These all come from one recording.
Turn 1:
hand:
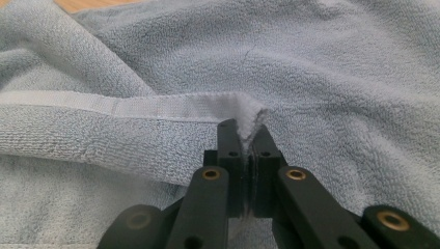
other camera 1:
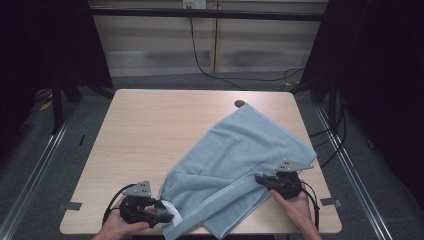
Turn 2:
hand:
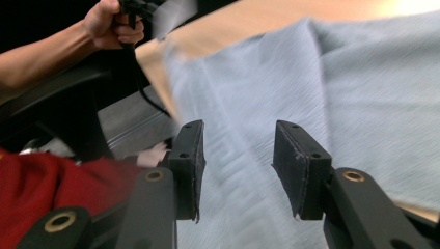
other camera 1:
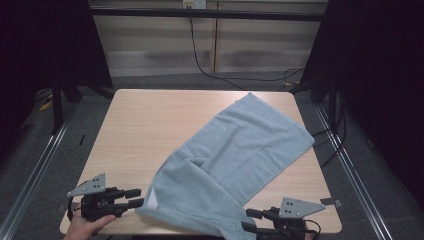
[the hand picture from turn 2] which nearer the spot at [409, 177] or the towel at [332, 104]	the spot at [409, 177]
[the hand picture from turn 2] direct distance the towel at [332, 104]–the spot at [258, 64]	135 millimetres
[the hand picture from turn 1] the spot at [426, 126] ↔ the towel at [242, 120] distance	117 millimetres
